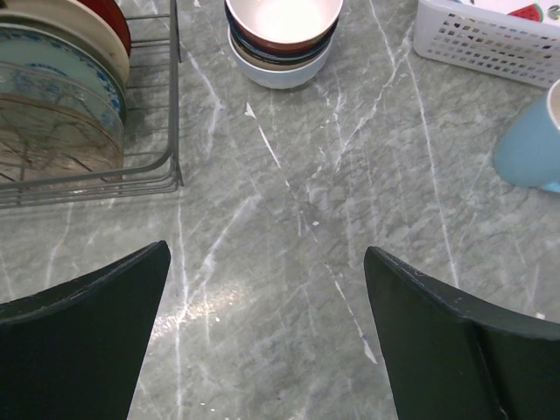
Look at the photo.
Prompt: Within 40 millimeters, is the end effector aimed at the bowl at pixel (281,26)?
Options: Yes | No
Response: Yes

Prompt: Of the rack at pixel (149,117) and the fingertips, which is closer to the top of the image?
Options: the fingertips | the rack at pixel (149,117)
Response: the rack at pixel (149,117)

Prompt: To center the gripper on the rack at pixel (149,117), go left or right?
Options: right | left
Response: left

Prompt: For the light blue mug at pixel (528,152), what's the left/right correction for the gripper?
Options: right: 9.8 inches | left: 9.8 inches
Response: right: 9.8 inches

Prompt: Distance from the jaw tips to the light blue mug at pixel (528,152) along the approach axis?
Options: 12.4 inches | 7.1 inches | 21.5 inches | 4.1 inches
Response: 7.1 inches

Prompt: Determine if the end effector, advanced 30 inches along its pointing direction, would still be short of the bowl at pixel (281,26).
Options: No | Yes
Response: No

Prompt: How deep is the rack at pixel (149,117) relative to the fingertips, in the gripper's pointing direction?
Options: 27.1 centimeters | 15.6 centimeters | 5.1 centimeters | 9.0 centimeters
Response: 27.1 centimeters

